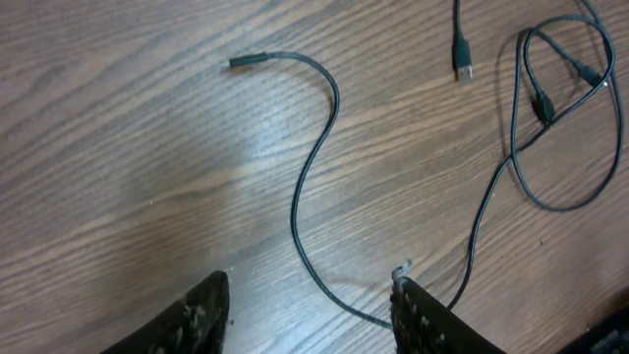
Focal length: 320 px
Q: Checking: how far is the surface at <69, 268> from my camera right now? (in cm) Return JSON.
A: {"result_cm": 25.0}
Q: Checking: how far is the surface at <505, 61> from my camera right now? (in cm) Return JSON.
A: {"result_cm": 34.4}
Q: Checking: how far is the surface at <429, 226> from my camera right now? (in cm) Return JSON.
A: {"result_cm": 33.4}
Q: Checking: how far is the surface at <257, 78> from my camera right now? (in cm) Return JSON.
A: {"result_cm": 27.8}
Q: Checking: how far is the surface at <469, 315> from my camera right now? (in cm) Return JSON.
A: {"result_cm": 35.5}
